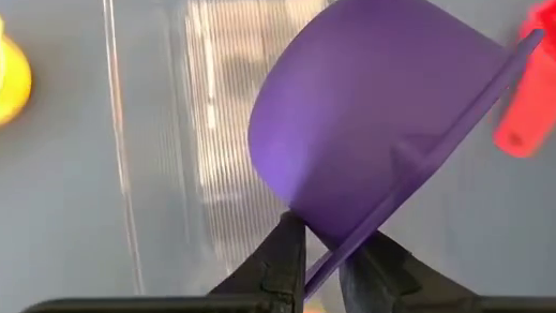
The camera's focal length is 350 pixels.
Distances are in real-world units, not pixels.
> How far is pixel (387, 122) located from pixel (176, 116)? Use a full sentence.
The straight-line distance between pixel (387, 122) and pixel (176, 116) is 8.6 inches.
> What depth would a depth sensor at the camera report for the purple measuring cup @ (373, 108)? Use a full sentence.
The purple measuring cup @ (373, 108) sits 3.1 inches from the camera.
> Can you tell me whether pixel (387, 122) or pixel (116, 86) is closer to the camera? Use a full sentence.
In the comparison between pixel (387, 122) and pixel (116, 86), the closer to the camera is pixel (387, 122).
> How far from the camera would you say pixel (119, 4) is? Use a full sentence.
Relative to the camera, pixel (119, 4) sits at a depth of 10.8 inches.
